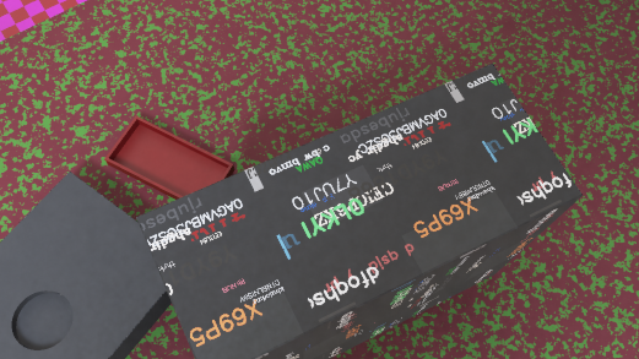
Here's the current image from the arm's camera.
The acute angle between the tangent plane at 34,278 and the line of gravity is 90 deg.
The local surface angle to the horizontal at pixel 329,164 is 0 deg.
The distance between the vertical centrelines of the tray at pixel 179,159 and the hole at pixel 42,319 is 5 in.
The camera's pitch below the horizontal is 67 deg.
